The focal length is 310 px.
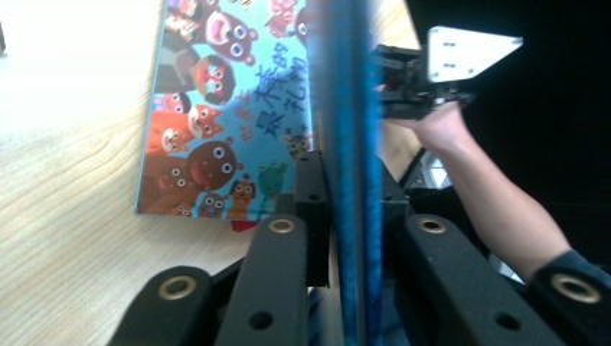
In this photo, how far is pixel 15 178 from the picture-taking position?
0.210m

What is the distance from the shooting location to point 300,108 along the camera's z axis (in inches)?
13.58

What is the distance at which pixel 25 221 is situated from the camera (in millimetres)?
213

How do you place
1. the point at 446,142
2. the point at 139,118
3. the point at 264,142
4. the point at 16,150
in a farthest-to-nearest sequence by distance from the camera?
the point at 446,142
the point at 264,142
the point at 139,118
the point at 16,150

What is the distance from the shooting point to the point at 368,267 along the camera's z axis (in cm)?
7.2

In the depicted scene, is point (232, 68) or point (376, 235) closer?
point (376, 235)

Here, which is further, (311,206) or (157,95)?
(157,95)

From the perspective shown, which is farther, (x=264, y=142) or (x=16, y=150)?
(x=264, y=142)

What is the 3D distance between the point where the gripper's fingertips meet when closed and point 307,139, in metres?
0.243

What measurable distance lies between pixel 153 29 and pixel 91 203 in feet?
0.504

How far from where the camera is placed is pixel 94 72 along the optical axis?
239 millimetres

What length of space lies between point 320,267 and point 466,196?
381 mm

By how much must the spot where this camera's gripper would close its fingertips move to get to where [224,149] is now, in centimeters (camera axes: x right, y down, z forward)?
(-8.4, -2.4, 17.4)

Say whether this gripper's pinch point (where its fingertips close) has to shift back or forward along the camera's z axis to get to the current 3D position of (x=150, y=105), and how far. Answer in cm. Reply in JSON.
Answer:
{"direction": "forward", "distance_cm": 13.5}

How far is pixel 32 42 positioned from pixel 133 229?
151mm

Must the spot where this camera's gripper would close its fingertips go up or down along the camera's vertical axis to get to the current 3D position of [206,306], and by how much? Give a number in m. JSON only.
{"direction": "down", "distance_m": 0.023}

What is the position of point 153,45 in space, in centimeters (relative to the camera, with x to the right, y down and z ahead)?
(-13.0, -10.9, 26.7)

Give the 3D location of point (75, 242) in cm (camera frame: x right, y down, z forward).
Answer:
(-17.1, 5.2, 23.1)

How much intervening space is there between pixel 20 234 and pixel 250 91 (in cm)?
20.7

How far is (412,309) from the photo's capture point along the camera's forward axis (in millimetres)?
72

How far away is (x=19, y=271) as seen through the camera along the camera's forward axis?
21.1 cm

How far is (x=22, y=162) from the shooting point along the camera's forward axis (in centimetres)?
21.2

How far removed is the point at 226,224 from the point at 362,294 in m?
0.253

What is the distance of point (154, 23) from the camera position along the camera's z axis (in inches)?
10.53

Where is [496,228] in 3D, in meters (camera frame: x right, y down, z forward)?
(0.250, 0.073, 0.407)

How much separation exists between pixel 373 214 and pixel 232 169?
23.7cm

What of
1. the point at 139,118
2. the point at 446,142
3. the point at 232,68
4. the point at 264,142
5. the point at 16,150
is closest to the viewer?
the point at 16,150
